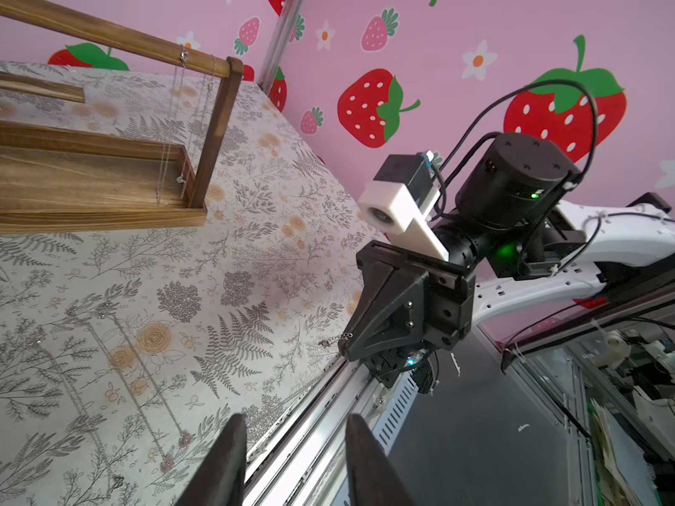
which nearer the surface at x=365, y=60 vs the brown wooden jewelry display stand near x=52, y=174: brown wooden jewelry display stand near x=52, y=174
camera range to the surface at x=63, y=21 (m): 0.212
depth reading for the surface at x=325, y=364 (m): 0.462
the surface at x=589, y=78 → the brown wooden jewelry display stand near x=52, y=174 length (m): 0.890
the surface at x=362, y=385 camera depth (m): 0.479
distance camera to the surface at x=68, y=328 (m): 0.290
